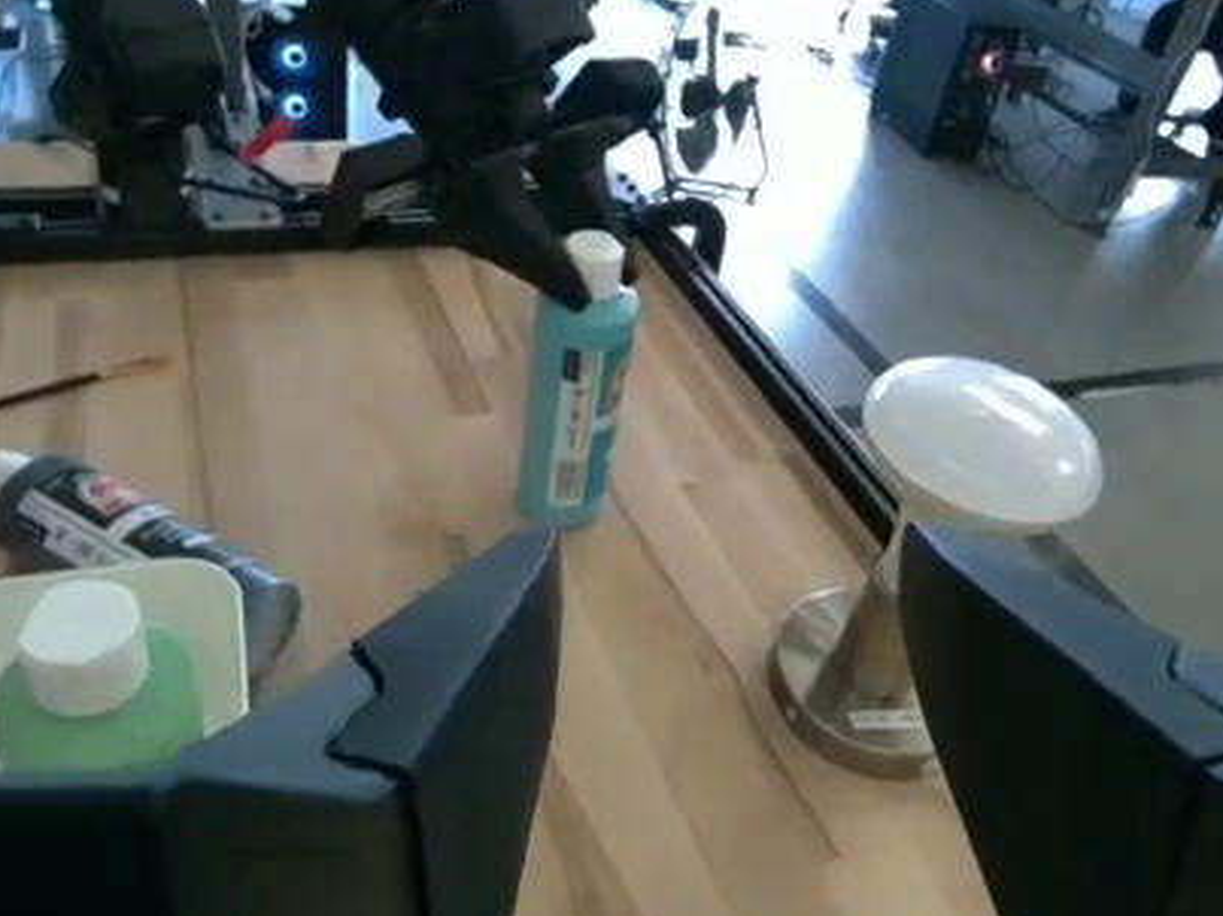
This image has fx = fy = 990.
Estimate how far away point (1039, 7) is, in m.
3.325
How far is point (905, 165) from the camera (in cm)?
347.9
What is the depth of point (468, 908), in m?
0.071
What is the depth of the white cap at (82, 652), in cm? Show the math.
Physical size ≈ 3.4 cm
Edges: (72, 580), (92, 715)
Size in the image = sqrt((92 - 72)^2 + (715 - 580)^2) = 136 px
Distance from the camera = focal length * physical size / size in the image = 990 * 3.4 / 136 = 24.8 cm
